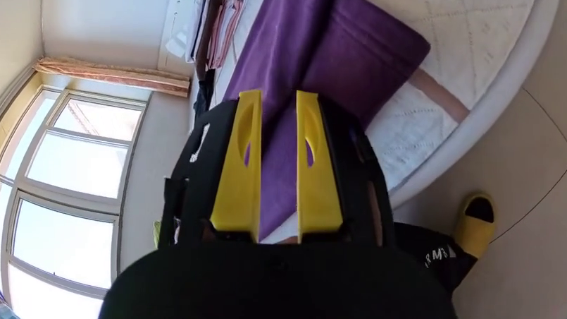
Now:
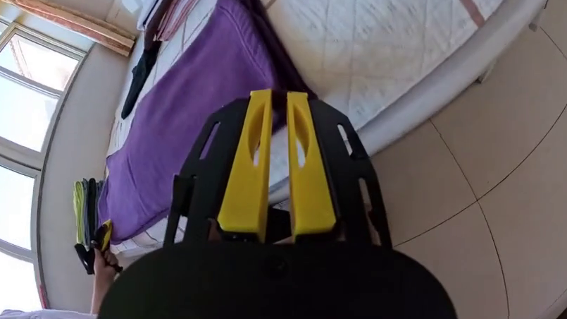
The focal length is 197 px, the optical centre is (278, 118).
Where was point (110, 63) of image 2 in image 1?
[171, 106]
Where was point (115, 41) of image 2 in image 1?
[171, 85]
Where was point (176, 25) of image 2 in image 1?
[224, 48]
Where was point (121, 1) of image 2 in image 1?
[167, 49]
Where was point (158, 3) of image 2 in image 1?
[200, 30]
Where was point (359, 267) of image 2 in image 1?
on the gripper
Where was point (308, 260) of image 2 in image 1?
on the gripper
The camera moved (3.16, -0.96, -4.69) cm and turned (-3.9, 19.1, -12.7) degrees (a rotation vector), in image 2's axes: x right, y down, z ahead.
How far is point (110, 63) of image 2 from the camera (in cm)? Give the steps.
Match in image 1: (171, 106)
Lens distortion: too large to triangulate
Depth ≈ 139.1 cm
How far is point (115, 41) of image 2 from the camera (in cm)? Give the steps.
Match in image 1: (171, 85)
Lens distortion: too large to triangulate
Depth ≈ 143.5 cm
